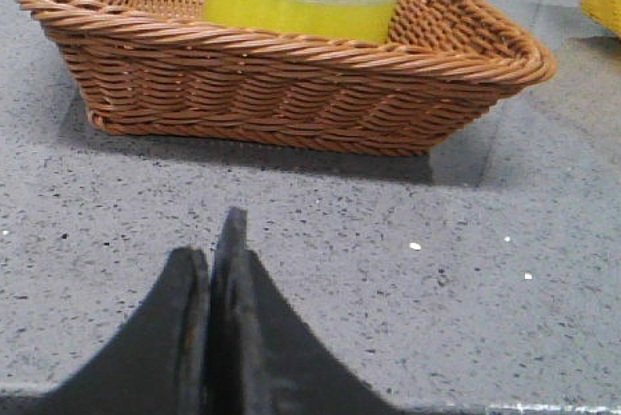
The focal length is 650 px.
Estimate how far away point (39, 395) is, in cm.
18.9
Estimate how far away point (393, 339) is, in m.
0.21
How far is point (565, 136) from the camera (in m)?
0.38
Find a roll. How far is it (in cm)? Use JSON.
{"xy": [353, 2], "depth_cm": 34.2}
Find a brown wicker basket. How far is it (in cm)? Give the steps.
Pixel: (157, 75)
Edge pixels: (22, 6), (544, 48)
Apparent span = √((544 - 22)² + (48 - 6)²) = 524 px
Actual span ≈ 22.9 cm
Distance from the camera = focal length × actual span / apparent span = 650 × 22.9 / 524 = 28.4 cm
